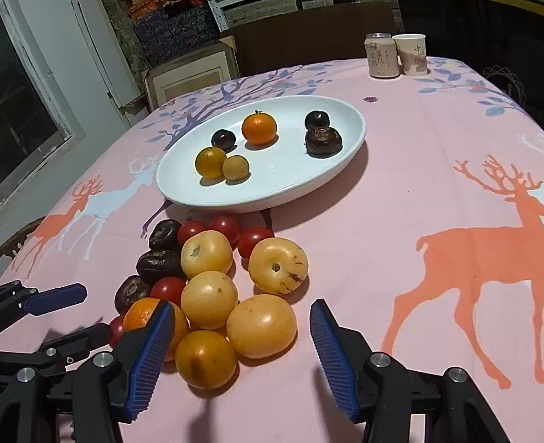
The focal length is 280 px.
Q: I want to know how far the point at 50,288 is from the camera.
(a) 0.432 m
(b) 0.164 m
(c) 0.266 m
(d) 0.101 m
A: (c)
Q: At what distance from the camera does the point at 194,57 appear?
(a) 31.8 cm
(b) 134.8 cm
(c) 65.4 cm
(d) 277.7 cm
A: (b)
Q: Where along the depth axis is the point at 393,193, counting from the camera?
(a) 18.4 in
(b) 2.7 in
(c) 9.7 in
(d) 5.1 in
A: (c)
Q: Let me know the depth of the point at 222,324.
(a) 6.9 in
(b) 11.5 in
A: (a)
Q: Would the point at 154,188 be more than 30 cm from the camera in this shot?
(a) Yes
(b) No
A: (a)
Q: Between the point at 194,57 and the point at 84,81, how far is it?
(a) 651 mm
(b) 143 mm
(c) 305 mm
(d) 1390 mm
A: (a)
